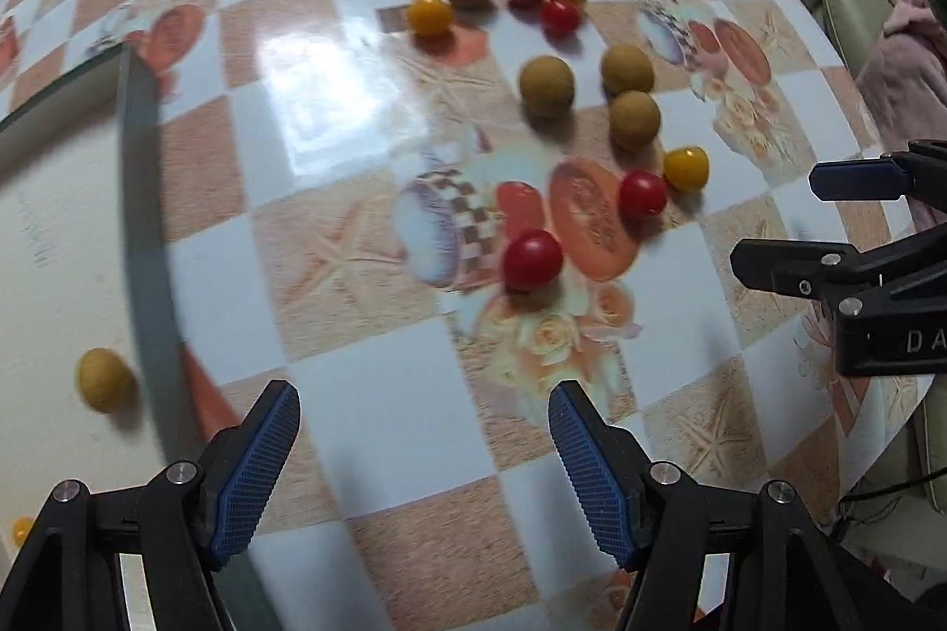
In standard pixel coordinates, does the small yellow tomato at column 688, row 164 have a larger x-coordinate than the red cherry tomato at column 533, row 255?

yes

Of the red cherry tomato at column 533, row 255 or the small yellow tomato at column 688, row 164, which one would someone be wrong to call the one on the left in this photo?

the small yellow tomato

